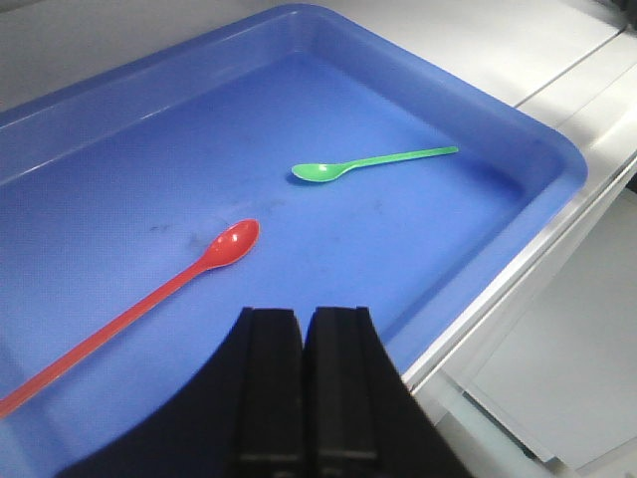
the spot at [58, 336] camera range - 0.232 meters
more distant of the spot at [21, 427] / the red spoon at pixel [214, 253] - The red spoon at pixel [214, 253]
line length the red spoon at pixel [214, 253] to the green spoon at pixel [320, 172] - 0.089 meters
